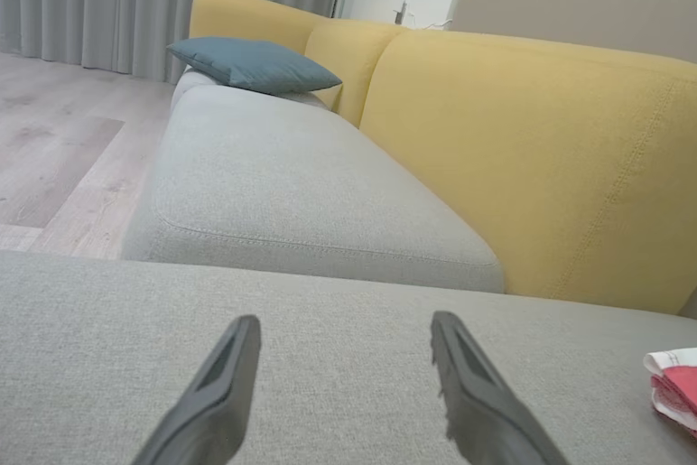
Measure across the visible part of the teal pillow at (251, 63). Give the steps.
Physical size ≈ 65.5 cm
Edge pixels: (168, 47), (340, 82)
Apparent size = sqrt((340 - 168)^2 + (82 - 47)^2) = 176 px
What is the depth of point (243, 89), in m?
1.435
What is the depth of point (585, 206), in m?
0.634
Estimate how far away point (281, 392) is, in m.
0.263
